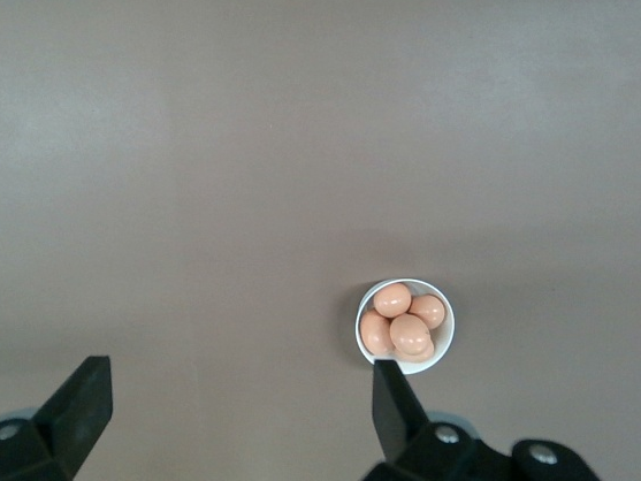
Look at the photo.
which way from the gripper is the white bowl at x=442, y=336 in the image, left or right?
right

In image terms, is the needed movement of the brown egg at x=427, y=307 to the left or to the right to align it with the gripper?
left

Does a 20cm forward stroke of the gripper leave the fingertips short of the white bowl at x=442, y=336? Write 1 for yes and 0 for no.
1

